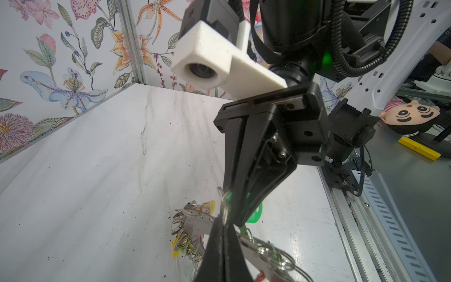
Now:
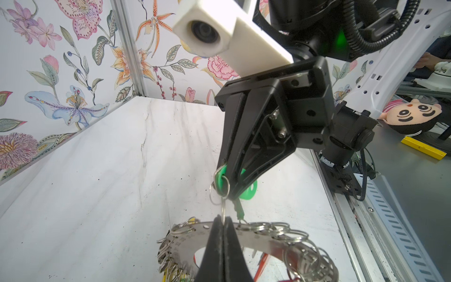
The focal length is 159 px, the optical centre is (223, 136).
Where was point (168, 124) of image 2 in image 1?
[168, 113]
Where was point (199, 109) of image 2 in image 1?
[200, 100]
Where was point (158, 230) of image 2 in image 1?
[158, 217]
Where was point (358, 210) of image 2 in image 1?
[354, 205]
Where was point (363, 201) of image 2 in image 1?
[359, 197]
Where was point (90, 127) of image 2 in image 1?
[88, 113]
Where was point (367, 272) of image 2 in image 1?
[360, 264]
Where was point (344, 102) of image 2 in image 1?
[346, 100]
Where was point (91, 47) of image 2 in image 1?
[89, 29]
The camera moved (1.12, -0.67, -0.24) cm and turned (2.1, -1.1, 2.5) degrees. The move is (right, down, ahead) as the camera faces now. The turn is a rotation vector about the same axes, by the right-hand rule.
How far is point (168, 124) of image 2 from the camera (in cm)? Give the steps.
Same point in image 1: (168, 113)
Lens distortion: small
Without the rotation = (168, 113) rotated by (-2.1, 1.1, -2.5) degrees = (171, 121)
Disparity in x = 171 - 168 = 3 px, too small to triangulate
Estimated depth: about 54.8 cm
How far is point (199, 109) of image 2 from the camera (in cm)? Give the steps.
Same point in image 1: (200, 100)
Lens distortion: small
Without the rotation = (200, 100) rotated by (-2.1, 1.1, -2.5) degrees = (202, 107)
Disparity in x = 202 - 199 = 3 px, too small to triangulate
Estimated depth: about 64.0 cm
